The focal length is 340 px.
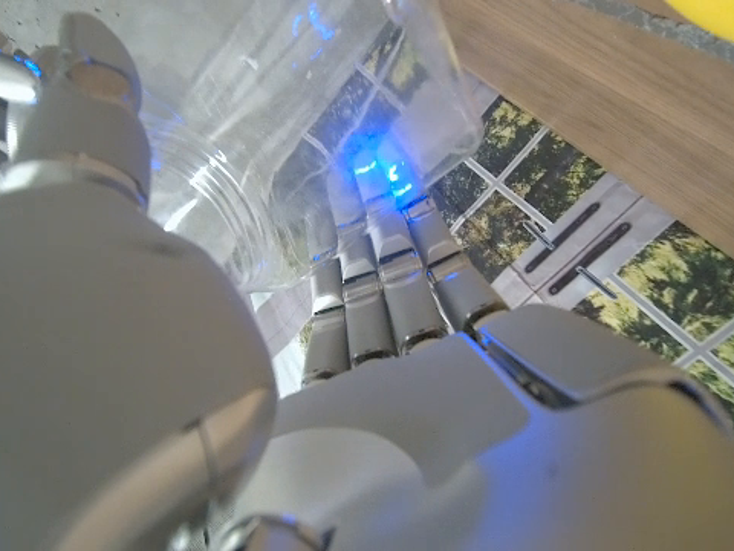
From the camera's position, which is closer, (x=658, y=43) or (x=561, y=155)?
(x=658, y=43)

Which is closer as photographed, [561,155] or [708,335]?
[708,335]

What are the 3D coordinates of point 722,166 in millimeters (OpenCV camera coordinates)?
(304, -86, 305)

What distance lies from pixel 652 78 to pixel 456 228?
1.048 ft

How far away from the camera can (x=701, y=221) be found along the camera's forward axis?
0.389 metres

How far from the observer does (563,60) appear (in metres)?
0.381

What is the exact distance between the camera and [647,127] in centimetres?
34.9

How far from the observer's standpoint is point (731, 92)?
24.8cm

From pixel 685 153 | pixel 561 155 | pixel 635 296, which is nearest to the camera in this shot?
pixel 685 153

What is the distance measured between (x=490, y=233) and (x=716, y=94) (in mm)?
312

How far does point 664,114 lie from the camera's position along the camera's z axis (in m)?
0.316

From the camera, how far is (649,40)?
0.897ft

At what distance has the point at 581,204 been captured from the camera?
0.494 m

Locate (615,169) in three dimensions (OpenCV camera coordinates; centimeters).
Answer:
(32.6, -12.8, 46.3)

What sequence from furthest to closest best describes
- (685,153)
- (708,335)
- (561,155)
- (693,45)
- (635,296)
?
(561,155)
(635,296)
(708,335)
(685,153)
(693,45)

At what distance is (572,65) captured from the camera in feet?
1.228

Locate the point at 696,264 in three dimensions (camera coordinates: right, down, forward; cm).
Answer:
(38.3, -1.2, 41.0)

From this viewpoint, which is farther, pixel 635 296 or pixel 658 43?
pixel 635 296

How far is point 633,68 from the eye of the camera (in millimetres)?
306

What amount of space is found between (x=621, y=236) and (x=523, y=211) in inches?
5.07

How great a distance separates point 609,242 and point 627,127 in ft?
0.471

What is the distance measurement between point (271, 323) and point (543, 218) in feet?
2.012

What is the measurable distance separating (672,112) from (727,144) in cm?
4.7
